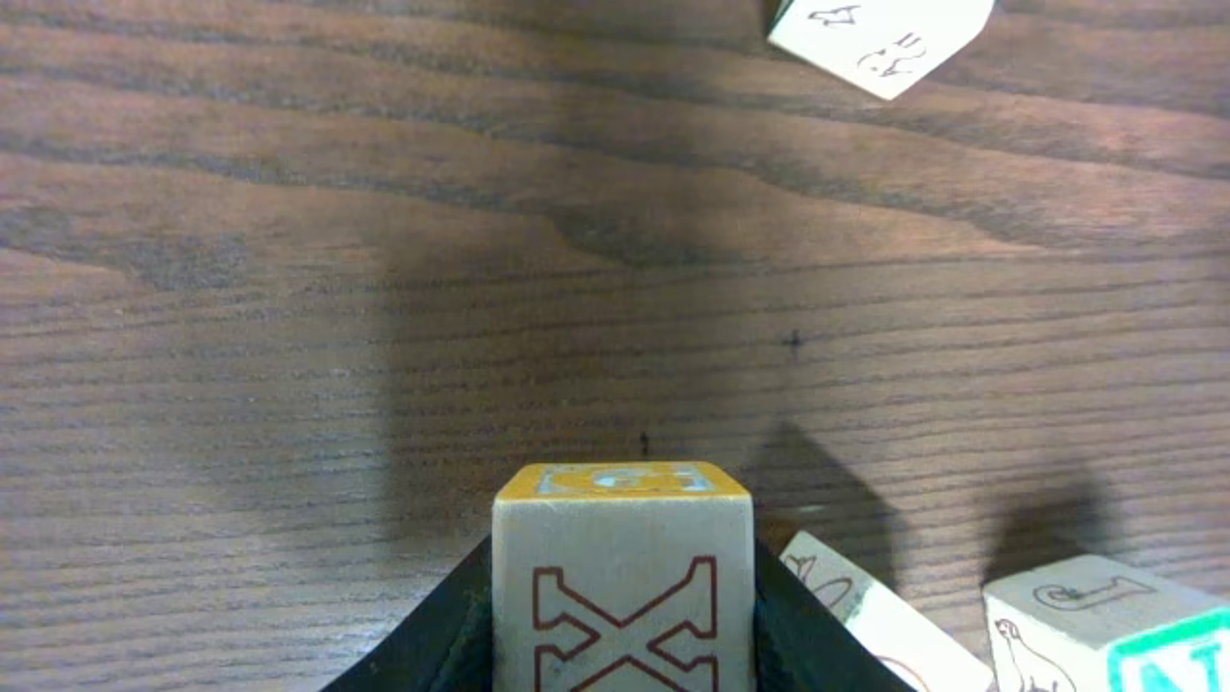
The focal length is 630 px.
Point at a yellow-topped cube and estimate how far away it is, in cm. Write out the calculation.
Pixel: (621, 537)
Opposite edges: (492, 576), (752, 576)
Apparent size = 752 - 492 = 260 px
Actual size ≈ 3.0 cm
Depth = focal length · actual size / apparent size = 630 · 3.0 / 260 = 7.3 cm
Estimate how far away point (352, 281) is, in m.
0.120
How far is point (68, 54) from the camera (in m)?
0.114
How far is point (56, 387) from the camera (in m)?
0.113
